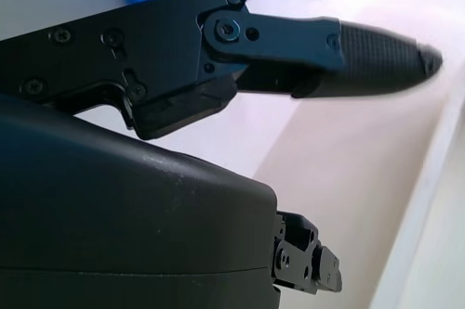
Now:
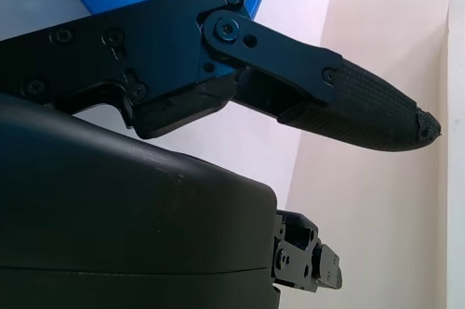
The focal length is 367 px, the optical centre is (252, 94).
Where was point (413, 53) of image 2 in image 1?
[411, 111]
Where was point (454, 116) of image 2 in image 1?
[422, 176]
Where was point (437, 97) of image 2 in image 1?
[418, 158]
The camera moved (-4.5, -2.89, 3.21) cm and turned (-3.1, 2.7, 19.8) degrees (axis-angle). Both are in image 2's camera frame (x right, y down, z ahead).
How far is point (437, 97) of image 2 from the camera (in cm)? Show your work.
Same point in image 1: (418, 158)
Lens distortion: small
Corrected for the turn = (418, 158) rotated by (3.1, -2.7, -19.8) degrees = (405, 82)
Shift in x = 405 - 437 = -32 px
Pixels from centre = 405 - 252 = 153 px
Depth = (focal length × move right - pixels from centre × move ahead) / shift = (367 × (-4.5) - 153 × 3.21) / (-32) = (-1651.5 - 491.13) / (-32) = -2142.63 / (-32) = 67.0 cm
